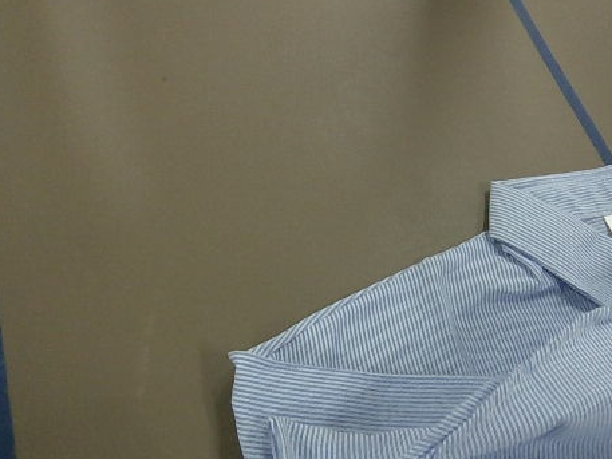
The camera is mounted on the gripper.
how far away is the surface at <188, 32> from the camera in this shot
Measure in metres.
0.441 metres
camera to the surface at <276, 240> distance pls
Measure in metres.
0.368 metres
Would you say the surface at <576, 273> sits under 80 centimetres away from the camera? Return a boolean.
true
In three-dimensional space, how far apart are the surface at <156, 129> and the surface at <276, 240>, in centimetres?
10.7 centimetres
